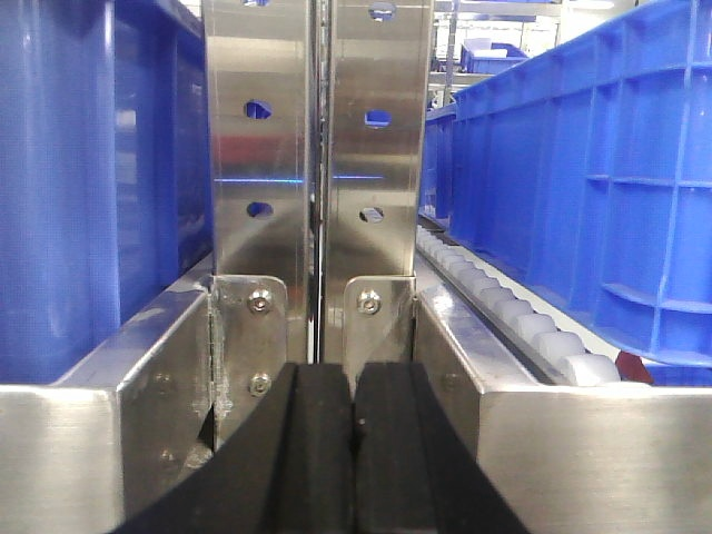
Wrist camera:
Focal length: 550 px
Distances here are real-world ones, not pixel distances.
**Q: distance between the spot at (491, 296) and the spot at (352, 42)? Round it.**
distance from the spot at (491, 296) to the spot at (352, 42) is roughly 0.27 m

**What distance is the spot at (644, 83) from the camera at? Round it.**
Relative to the camera, the spot at (644, 83) sits at a depth of 0.25 m.

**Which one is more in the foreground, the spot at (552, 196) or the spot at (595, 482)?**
Between the spot at (595, 482) and the spot at (552, 196), the nearer to the camera turns out to be the spot at (595, 482).

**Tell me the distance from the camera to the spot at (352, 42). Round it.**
The picture puts the spot at (352, 42) at a depth of 0.26 m.

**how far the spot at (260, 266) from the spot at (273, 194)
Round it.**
A straight line from the spot at (260, 266) to the spot at (273, 194) would be 0.04 m long.

